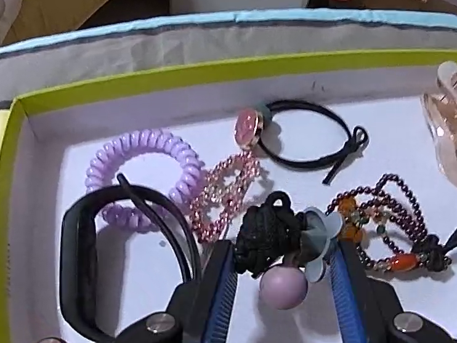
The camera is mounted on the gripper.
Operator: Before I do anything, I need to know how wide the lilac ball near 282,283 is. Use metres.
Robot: 0.015 metres
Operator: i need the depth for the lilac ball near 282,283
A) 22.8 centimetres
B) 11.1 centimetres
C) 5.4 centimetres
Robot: B
